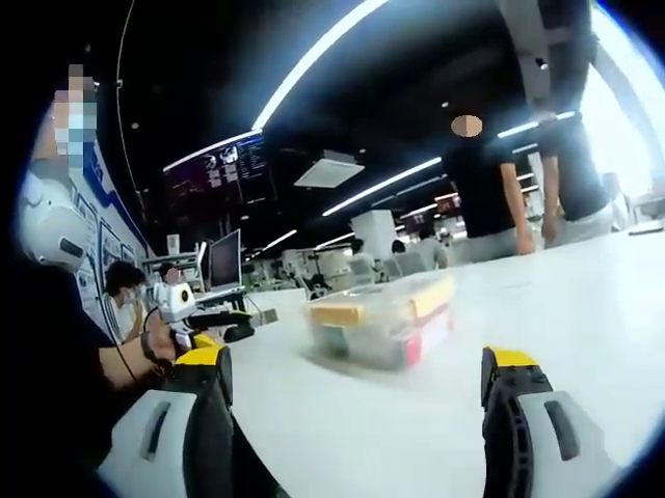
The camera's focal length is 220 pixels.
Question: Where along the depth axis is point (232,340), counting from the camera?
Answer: That's 497 millimetres.

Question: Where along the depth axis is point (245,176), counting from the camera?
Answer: That's 865 millimetres.

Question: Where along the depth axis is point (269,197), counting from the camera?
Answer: That's 925 millimetres.

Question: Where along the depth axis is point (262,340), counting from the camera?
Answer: That's 489 millimetres.

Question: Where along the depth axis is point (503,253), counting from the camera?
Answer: That's 1024 millimetres.

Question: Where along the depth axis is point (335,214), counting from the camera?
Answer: That's 5412 millimetres.

